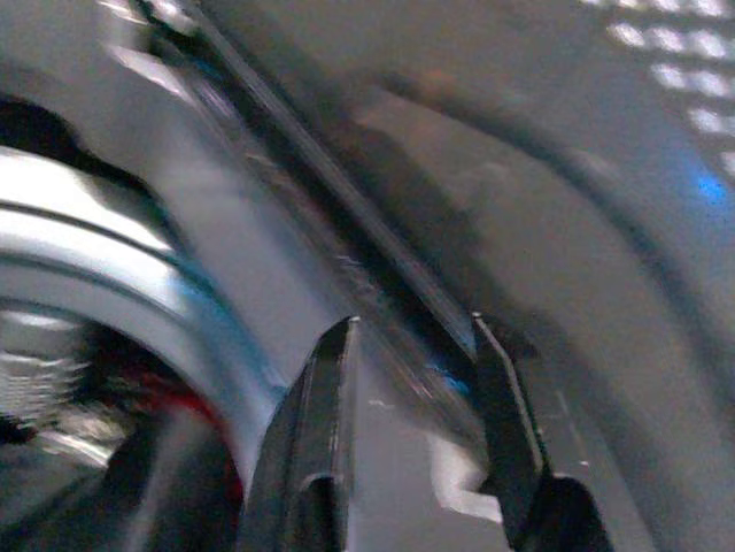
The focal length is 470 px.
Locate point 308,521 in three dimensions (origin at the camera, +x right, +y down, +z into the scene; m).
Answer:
(-0.008, 0.037, 0.067)

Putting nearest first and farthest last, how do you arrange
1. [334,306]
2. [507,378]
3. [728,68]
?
[507,378] → [728,68] → [334,306]

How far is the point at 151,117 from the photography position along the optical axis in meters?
0.254

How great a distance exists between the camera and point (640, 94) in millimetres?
154

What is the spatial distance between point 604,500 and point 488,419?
0.027m

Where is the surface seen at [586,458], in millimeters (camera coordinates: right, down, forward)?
(33, 29, 69)

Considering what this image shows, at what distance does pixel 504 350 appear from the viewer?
0.300ft

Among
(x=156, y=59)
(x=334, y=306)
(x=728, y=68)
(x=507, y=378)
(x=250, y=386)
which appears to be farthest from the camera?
(x=250, y=386)

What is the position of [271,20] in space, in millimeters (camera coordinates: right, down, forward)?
(-50, -132, 246)

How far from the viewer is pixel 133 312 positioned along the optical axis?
0.356 meters

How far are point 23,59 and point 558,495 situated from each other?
12.22 inches

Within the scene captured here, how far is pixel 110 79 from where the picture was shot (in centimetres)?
25.2

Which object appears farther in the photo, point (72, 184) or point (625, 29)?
point (72, 184)

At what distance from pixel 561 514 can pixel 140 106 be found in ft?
0.889

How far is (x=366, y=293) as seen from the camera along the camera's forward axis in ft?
0.629

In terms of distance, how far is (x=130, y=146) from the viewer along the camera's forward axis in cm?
27.7

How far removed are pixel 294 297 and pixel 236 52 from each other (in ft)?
0.457

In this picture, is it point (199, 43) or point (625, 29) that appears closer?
point (625, 29)

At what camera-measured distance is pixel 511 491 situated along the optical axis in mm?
77

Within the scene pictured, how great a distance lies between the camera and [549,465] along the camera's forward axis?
6.8 centimetres

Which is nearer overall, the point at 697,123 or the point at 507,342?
the point at 507,342

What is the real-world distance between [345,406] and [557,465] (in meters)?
0.035

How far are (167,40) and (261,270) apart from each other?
13.7 cm
